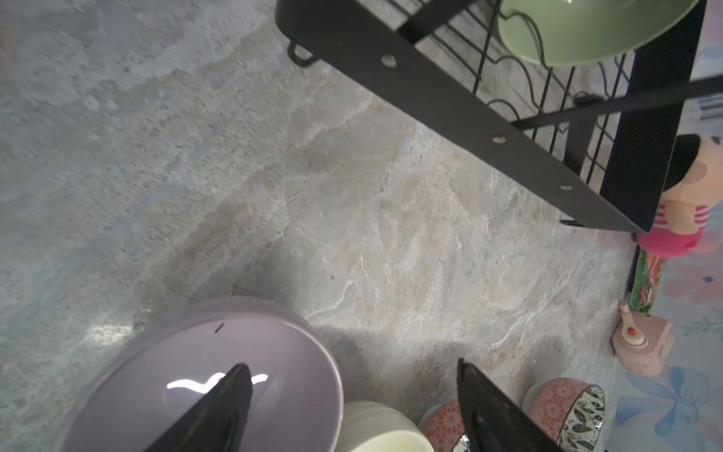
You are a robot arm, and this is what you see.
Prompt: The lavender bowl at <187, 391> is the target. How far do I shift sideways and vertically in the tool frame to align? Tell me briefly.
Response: You'd move 10.6 cm to the left and 6.8 cm down.

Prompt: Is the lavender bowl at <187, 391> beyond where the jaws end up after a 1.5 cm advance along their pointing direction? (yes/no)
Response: yes

